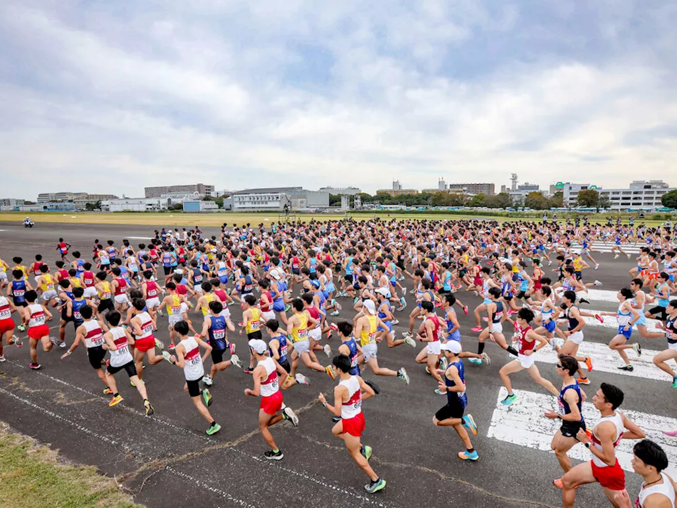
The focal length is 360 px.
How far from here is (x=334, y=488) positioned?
482cm

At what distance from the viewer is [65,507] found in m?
4.58

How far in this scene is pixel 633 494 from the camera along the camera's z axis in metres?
4.55

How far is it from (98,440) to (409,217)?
233ft

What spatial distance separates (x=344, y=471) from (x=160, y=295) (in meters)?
13.3

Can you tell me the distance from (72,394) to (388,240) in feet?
63.2

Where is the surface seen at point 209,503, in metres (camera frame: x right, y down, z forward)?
(-1.61, 3.15, 4.64)

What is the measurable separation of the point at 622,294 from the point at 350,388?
7290 mm

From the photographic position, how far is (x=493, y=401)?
6.72 meters

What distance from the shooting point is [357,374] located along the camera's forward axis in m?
5.75

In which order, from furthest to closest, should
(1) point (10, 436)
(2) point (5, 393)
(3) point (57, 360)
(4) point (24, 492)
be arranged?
(3) point (57, 360) → (2) point (5, 393) → (1) point (10, 436) → (4) point (24, 492)

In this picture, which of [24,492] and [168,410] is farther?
[168,410]

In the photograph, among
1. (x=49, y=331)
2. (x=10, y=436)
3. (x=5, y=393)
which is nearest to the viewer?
(x=10, y=436)

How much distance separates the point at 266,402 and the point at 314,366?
71.2 inches

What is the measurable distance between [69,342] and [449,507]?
1049cm

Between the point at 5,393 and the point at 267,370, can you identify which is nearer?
the point at 267,370

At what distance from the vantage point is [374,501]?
15.1ft

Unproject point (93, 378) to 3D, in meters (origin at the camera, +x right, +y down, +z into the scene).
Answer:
(-5.29, 2.71, 8.05)

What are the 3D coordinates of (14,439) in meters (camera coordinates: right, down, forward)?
(-5.10, 2.93, 5.90)

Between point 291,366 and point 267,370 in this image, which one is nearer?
point 267,370

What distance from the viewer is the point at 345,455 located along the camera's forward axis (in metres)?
5.47

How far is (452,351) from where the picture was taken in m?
5.27

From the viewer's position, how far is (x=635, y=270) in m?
15.0
